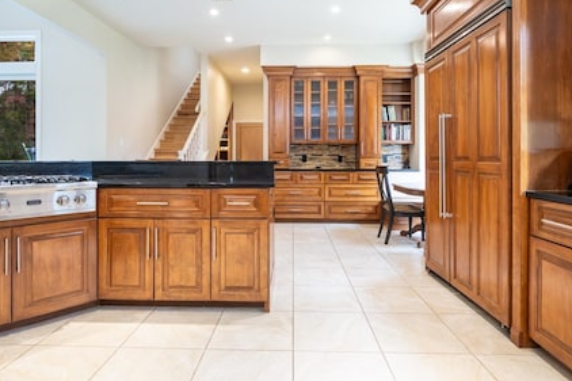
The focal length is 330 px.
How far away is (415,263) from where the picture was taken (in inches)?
138

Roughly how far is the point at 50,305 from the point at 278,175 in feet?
11.6

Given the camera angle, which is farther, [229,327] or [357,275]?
[357,275]

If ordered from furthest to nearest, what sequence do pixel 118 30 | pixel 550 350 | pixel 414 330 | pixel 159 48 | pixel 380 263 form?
pixel 159 48, pixel 118 30, pixel 380 263, pixel 414 330, pixel 550 350

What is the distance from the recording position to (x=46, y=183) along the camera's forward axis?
7.22 feet

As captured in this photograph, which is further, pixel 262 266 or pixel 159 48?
pixel 159 48

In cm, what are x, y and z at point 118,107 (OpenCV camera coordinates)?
(-272, -137, 524)

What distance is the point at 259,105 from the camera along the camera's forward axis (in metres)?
9.18

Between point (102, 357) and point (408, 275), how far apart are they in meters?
2.48

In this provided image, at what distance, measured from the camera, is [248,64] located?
6893mm

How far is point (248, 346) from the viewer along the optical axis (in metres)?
2.03

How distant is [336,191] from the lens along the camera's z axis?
17.7 feet

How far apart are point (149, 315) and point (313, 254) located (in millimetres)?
1904

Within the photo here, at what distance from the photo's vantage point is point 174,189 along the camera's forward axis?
7.79 ft

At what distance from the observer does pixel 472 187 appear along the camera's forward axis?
2.35 meters

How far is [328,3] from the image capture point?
3.91m

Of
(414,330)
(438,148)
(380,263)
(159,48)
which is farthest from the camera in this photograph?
(159,48)

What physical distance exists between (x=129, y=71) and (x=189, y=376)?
5279 mm

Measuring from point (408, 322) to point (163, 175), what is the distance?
2.04 metres

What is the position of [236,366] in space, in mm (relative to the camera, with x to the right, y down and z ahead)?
(-258, 905, 1848)

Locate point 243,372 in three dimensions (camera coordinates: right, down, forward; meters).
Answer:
(-0.22, 0.91, 1.80)

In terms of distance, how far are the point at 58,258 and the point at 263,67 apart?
4.24m

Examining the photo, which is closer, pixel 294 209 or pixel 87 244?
pixel 87 244
